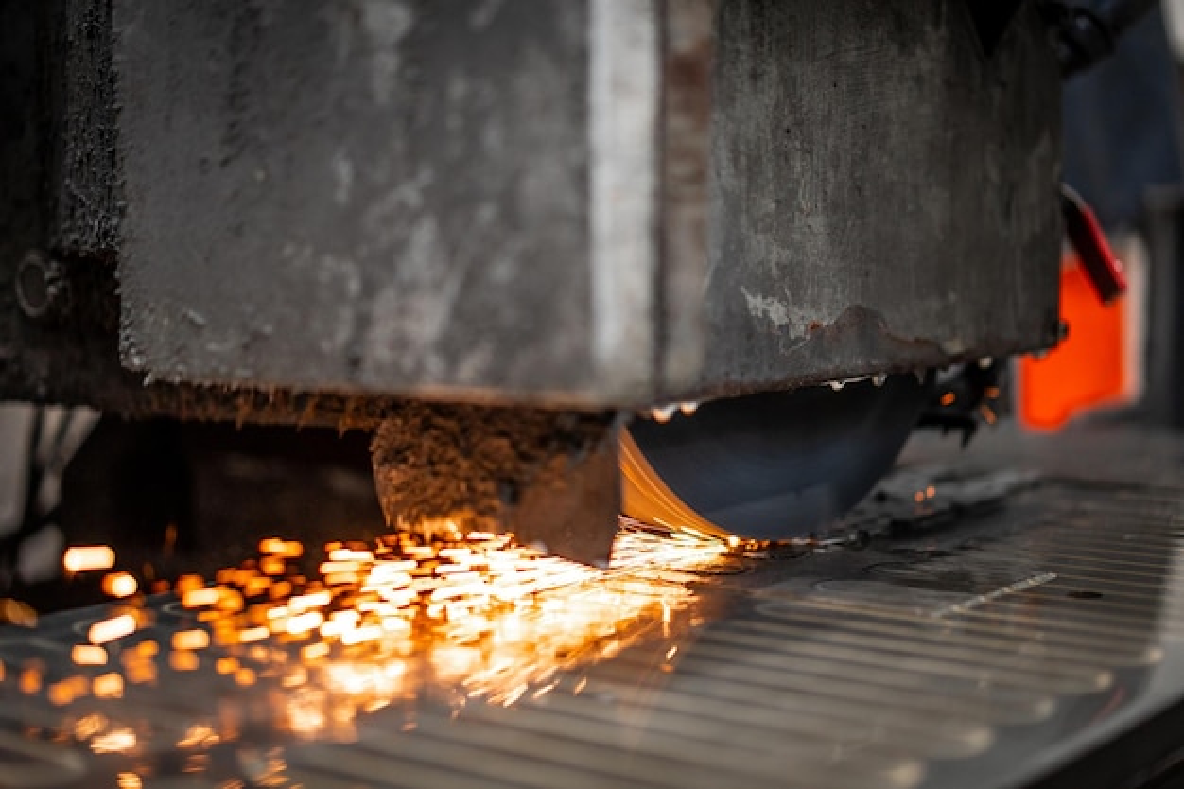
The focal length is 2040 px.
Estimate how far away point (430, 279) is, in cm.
100.6
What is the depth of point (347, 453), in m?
1.377
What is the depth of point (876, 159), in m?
1.205
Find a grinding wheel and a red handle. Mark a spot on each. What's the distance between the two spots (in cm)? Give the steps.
Grinding wheel: at (768, 458), depth: about 131.3 cm
Red handle: at (1092, 246), depth: about 150.6 cm
Difference in the image plane: about 29.7 cm
Depth difference = 150.6 - 131.3 = 19.3 cm
Straight-line distance = sqrt(difference in the image plane^2 + depth difference^2) = sqrt(29.7^2 + 19.3^2) = 35.4 cm
